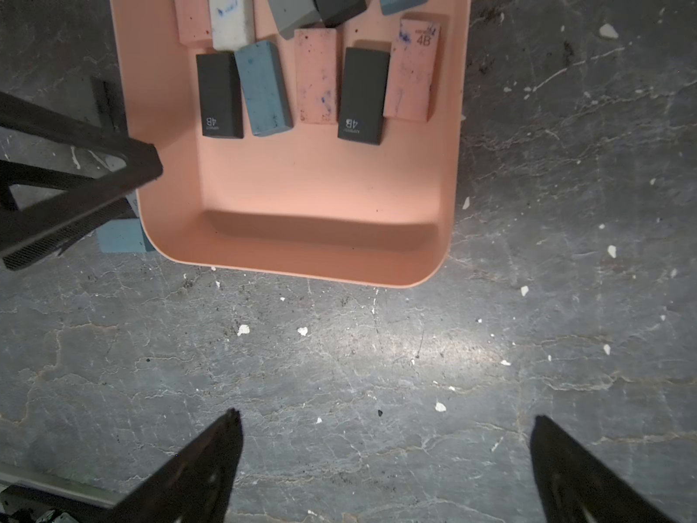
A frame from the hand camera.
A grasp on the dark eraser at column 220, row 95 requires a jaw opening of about 2.7 cm.
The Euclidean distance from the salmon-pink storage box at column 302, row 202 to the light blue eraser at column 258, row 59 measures 8.1 cm.
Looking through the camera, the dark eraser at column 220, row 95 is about 18.5 cm away.
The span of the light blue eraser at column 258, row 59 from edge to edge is 2.7 cm.
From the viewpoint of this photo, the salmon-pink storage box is 20.0 cm away.
